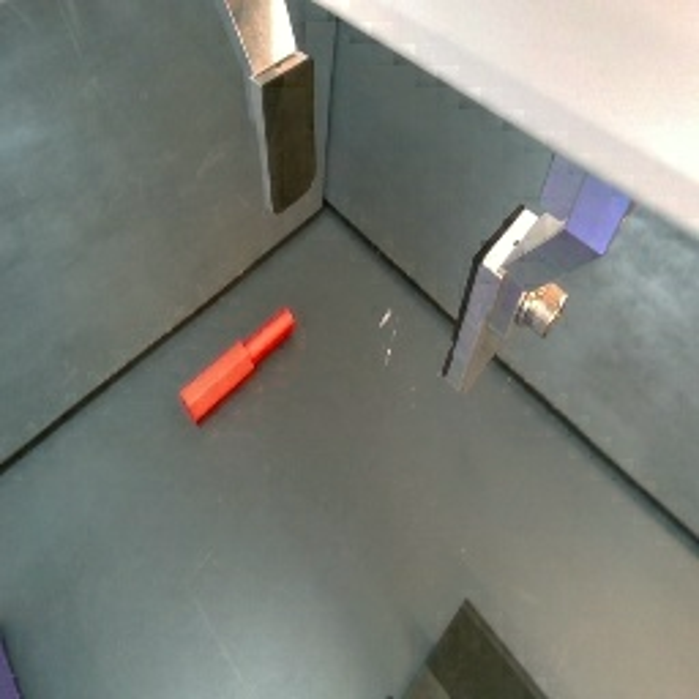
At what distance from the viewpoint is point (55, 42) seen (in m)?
0.307

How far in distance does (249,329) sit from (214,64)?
173 mm

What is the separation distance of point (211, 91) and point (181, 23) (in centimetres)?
4.3

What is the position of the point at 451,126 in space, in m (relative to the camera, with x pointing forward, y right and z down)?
(0.370, 0.096, -0.147)

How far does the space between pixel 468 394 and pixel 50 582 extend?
0.309 meters

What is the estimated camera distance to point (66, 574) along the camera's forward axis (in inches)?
10.83

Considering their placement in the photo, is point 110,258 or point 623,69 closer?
point 623,69

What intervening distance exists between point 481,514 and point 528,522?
0.032 metres

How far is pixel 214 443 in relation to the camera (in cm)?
32.0

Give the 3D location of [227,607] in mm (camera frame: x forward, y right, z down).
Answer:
(267, -71, 120)

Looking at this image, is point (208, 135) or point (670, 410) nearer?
point (670, 410)

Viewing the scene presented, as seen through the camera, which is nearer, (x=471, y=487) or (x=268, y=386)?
(x=471, y=487)

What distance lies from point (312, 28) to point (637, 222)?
0.309m

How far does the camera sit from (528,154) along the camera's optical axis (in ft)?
1.108

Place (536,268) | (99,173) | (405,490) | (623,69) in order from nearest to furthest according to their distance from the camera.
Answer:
(623,69) < (536,268) < (405,490) < (99,173)

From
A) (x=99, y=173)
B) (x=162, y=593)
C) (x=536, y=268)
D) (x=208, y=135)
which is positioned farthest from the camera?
(x=208, y=135)

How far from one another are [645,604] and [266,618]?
0.789 feet

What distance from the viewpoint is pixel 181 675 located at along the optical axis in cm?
25.0

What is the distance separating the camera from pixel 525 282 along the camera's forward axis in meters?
0.104

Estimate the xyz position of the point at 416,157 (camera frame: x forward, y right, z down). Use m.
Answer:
(0.388, 0.068, -0.133)

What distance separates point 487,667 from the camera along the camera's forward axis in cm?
22.7

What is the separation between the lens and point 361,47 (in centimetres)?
41.7

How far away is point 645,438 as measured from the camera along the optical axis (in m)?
0.297
